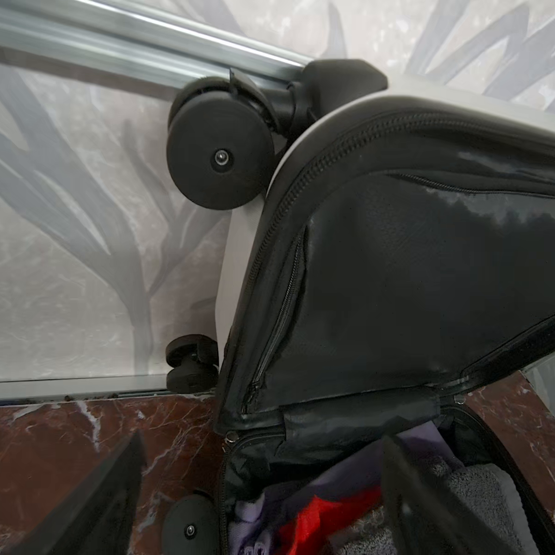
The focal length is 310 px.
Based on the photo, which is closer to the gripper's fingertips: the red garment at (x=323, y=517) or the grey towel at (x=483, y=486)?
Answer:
red garment
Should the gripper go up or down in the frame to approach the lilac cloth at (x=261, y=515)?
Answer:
down
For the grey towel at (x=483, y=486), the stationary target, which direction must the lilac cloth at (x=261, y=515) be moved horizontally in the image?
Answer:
right
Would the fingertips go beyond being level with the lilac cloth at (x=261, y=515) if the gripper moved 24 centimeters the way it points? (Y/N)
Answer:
Y
